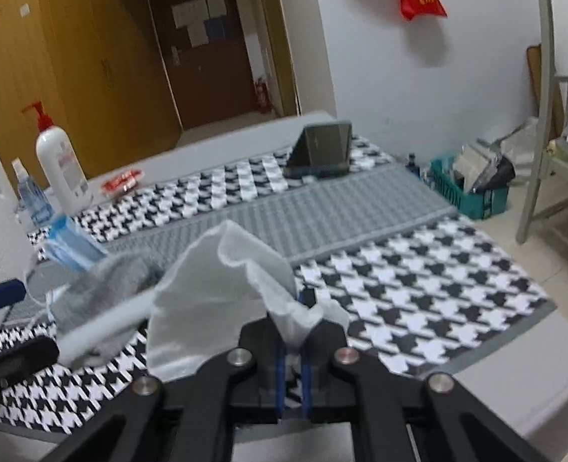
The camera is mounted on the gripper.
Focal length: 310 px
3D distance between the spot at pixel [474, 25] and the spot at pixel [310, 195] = 1615 millimeters
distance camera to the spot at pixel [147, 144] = 2326 millimeters
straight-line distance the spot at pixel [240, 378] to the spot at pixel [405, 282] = 159 millimeters
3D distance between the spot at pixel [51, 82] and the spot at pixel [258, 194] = 1475 millimeters
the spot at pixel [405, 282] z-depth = 201 millimeters
